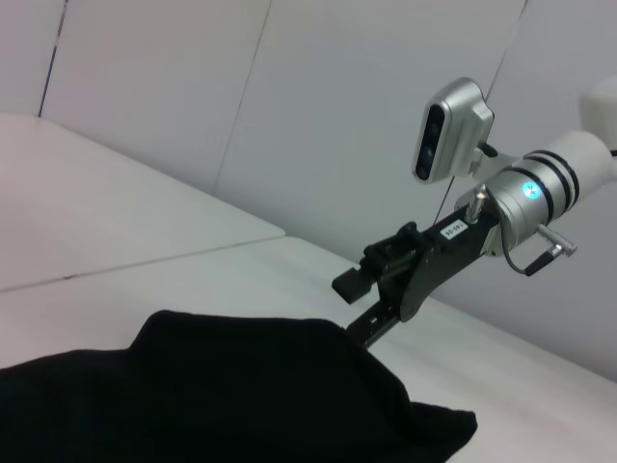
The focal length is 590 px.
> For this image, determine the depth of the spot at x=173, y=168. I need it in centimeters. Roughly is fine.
103 centimeters
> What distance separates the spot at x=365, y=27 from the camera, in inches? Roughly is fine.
34 inches
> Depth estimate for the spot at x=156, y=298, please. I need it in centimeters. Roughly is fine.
54 centimeters
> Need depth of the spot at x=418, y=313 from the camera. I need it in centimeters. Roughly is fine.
76 centimeters
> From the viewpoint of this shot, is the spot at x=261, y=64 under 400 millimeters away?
nope
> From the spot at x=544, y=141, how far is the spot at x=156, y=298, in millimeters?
567 millimeters
